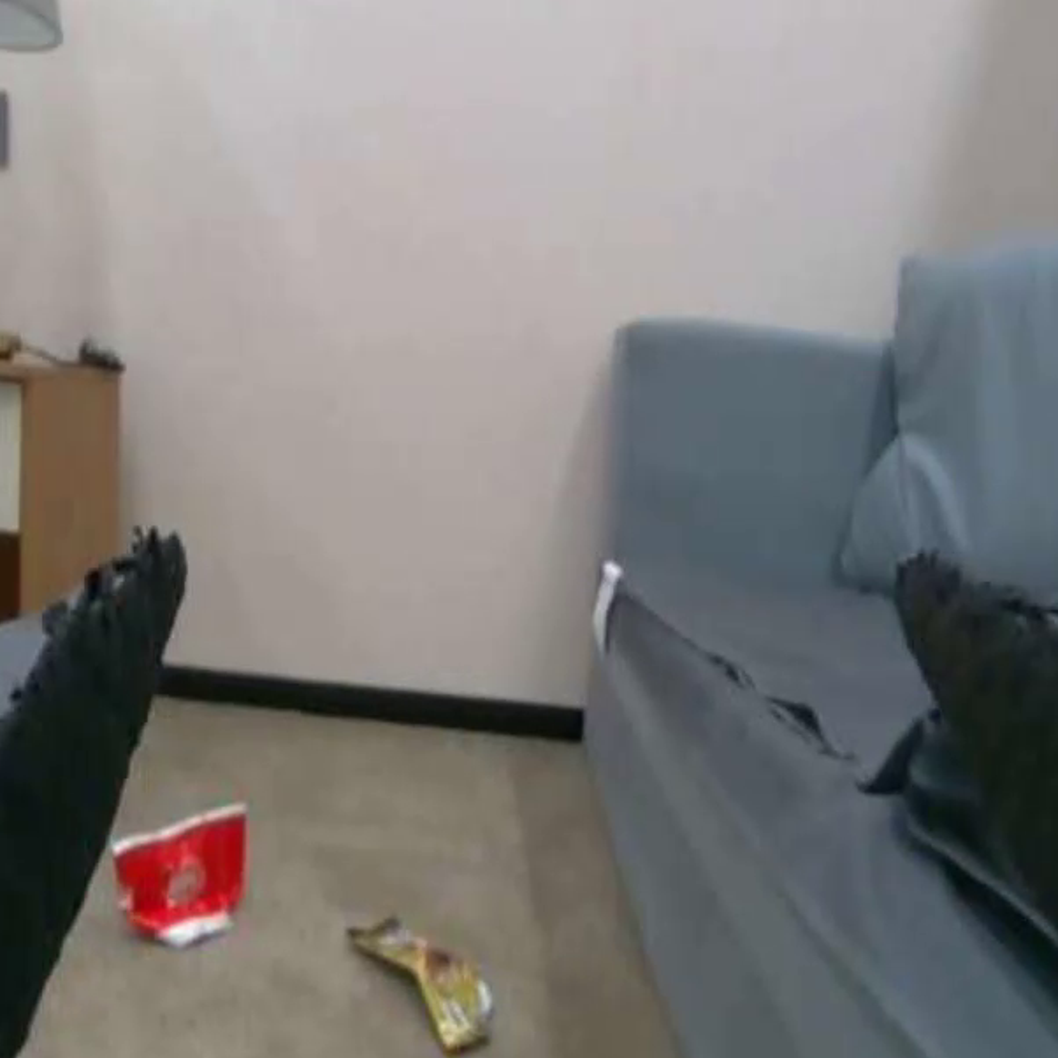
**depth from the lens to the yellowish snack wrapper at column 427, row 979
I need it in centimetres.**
88.3 centimetres

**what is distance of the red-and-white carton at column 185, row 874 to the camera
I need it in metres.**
0.948 metres

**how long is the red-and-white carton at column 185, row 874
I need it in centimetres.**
14.4 centimetres

